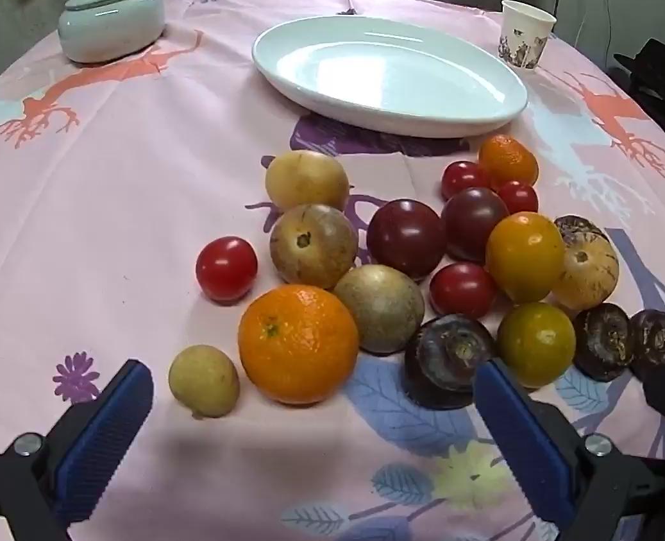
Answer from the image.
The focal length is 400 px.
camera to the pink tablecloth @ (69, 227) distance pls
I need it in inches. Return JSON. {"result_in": 7.8}
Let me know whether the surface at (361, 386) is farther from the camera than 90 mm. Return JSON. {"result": true}
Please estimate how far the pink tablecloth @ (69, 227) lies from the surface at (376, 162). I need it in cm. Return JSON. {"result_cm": 20.3}
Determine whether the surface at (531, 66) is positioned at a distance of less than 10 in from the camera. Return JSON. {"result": false}
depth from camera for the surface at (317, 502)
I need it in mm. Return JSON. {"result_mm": 129}
